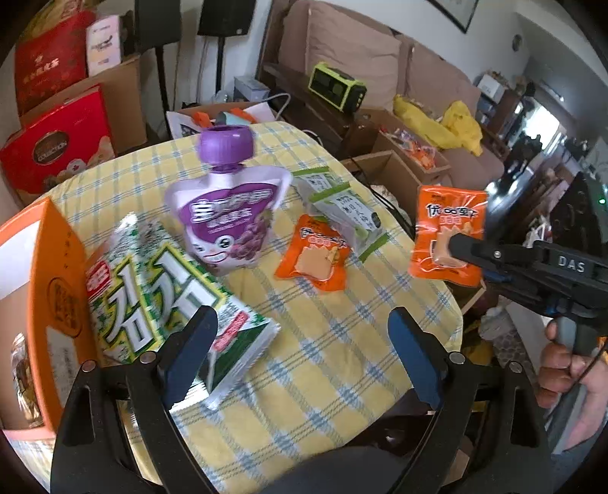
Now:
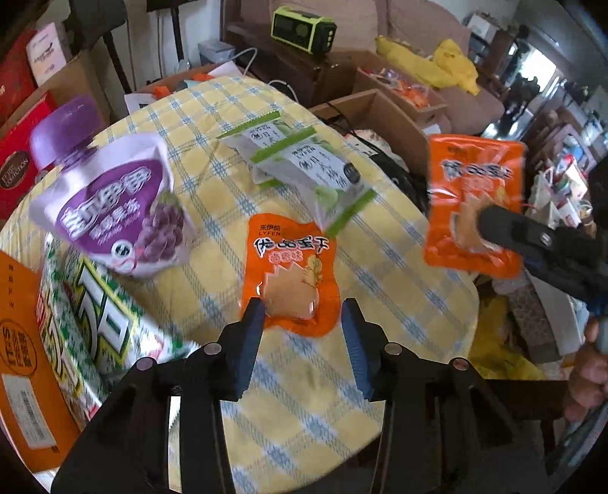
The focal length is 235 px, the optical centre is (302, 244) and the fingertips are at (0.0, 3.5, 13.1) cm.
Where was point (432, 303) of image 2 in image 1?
[428, 316]
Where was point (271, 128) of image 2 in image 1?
[323, 179]
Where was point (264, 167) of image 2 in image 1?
[318, 206]
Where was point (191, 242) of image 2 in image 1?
[262, 250]
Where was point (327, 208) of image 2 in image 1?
[361, 241]
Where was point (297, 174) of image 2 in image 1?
[341, 215]
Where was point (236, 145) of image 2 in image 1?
[297, 185]
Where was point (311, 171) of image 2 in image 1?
[350, 214]
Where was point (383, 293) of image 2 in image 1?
[394, 304]
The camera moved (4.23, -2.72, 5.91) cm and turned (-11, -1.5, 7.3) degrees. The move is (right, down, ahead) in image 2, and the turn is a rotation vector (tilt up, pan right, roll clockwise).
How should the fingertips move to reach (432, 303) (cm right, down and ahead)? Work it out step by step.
Match in image 1: (428, 316)
Lens distortion: noticeable, but triangulation still works here
Corrected for the turn = (428, 316) rotated by (11, 1.5, -7.3) degrees = (437, 253)
Disparity in y = 253 - 303 = -50 px
Pixels from centre = 253 - 244 = 9 px
Depth = (focal length * move down - pixels from centre * move ahead) / disparity = (235 * (-2.72) - 9 * 5.91) / (-50) = (-639.2 - 53.19) / (-50) = -692.39 / (-50) = 13.8 cm
Right of the camera: about 8.9 cm
Down from the camera: about 4.0 cm
From the fingertips = (right, down, depth) - fingertips = (8.9, 4.0, 13.8) - (0.0, 3.5, 13.1) = (8.9, 0.5, 0.7) cm
Between the fingers? no
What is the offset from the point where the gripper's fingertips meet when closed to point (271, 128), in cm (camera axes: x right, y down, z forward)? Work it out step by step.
Match in image 1: (323, 179)
Lens distortion: small
Corrected for the turn = (323, 179) rotated by (11, 1.5, -7.3) degrees = (319, 124)
Disparity in x = 319 - 271 = 48 px
Pixels from centre = 319 - 302 = 17 px
Depth = (focal length * move right - pixels from centre * move ahead) / disparity = (235 * 4.23 - 17 * 5.91) / 48 = (994.05 - 100.47) / 48 = 893.58 / 48 = 18.6 cm
Right of the camera: about -2.6 cm
Down from the camera: about -10.1 cm
From the fingertips = (right, down, depth) - fingertips = (-2.6, -10.1, 18.6) - (0.0, 3.5, 13.1) = (-2.6, -13.6, 5.5) cm
Between the fingers? no
